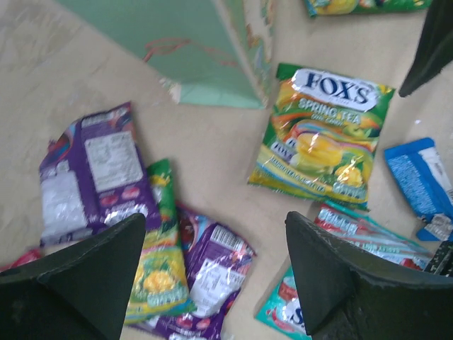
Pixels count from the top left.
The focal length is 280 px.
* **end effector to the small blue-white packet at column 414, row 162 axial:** 133 millimeters
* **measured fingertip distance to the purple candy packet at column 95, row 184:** 203 millimeters
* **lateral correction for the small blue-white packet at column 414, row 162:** 218 millimeters to the right
